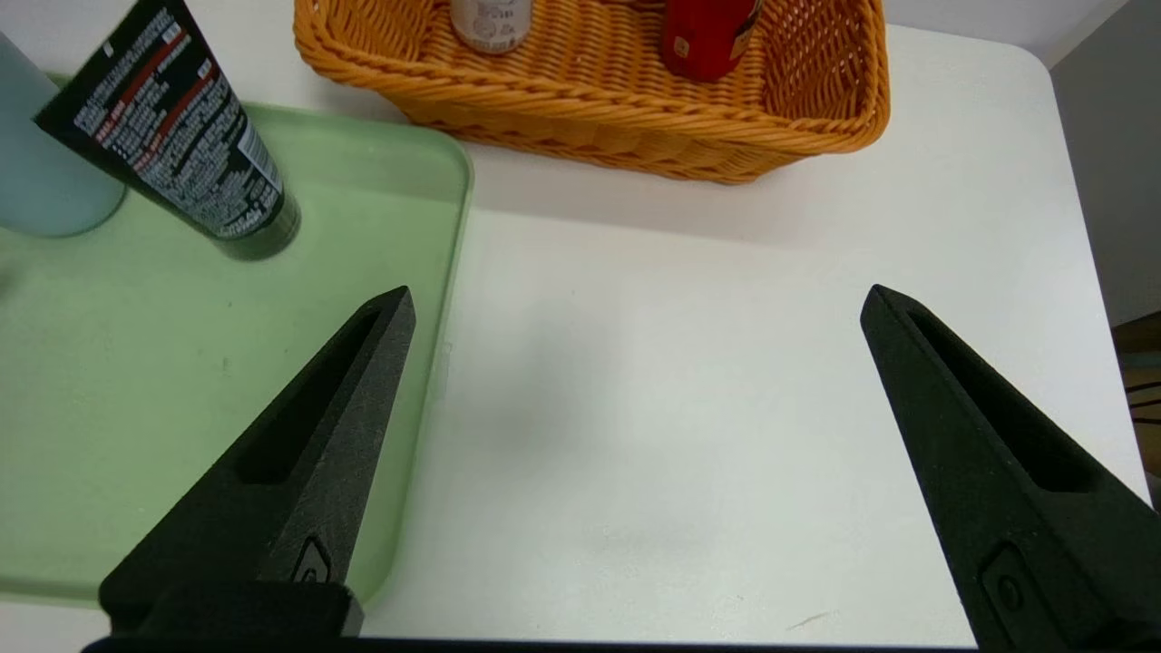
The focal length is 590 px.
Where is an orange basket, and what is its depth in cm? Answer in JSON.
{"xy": [578, 98], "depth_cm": 27.8}
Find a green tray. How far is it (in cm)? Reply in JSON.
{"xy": [159, 334], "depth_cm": 30.2}
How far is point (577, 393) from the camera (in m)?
0.317
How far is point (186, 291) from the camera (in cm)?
31.1
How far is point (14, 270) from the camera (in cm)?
30.5
